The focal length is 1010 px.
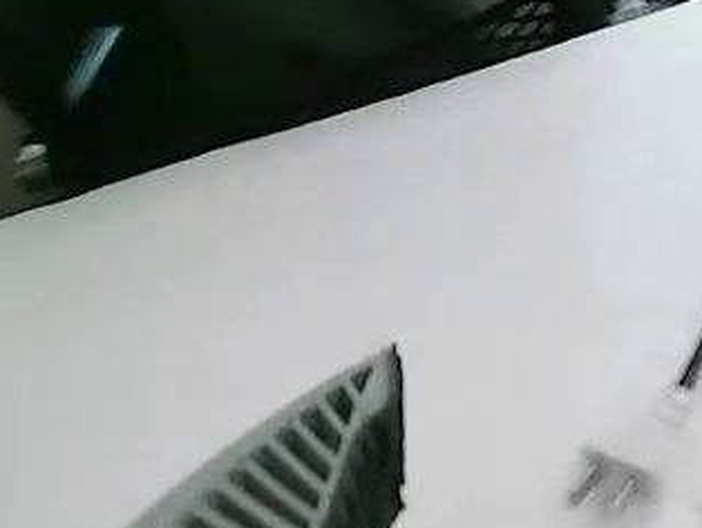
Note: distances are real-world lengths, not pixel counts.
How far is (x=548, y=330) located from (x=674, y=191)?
0.224 feet

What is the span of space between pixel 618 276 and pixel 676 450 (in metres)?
0.063

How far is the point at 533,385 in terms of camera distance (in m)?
0.294

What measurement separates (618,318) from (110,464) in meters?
0.161

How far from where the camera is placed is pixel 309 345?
0.330 meters

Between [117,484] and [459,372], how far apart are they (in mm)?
108

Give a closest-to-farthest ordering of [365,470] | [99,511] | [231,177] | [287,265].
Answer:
[365,470] → [99,511] → [287,265] → [231,177]

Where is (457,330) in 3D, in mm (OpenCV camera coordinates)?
(33, 20, 315)

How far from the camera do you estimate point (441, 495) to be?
279 millimetres

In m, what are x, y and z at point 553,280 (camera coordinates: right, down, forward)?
(0.064, 0.005, 0.317)

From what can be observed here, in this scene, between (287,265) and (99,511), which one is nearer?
(99,511)

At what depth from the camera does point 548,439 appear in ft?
0.920

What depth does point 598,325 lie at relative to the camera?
0.988 ft

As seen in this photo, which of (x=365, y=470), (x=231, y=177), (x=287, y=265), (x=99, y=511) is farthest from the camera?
(x=231, y=177)

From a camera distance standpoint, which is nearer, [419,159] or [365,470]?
[365,470]

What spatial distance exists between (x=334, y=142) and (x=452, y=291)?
100 mm

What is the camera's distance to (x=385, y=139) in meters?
0.389

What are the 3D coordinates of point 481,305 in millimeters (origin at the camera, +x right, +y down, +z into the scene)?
(41, 13, 319)

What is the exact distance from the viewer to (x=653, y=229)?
31.9 cm

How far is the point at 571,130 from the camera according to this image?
362 mm

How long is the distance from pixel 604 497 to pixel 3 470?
190 millimetres

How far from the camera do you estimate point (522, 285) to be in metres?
0.320

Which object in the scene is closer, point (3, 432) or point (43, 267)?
point (3, 432)
